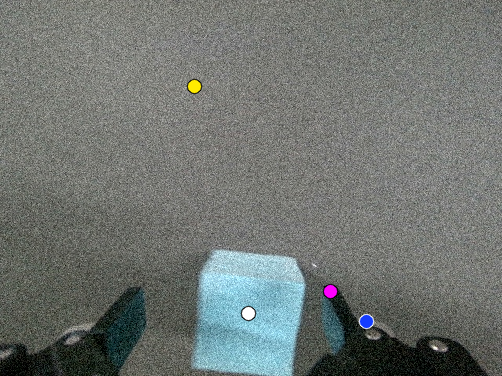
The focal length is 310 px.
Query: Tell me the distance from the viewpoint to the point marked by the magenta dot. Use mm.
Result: 141
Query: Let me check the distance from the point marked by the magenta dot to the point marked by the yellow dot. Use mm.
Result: 177
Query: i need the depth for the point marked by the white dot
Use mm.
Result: 185
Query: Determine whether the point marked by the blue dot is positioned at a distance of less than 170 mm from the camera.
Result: no
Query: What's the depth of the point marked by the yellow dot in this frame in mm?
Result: 232
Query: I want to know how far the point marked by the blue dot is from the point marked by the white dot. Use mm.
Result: 91
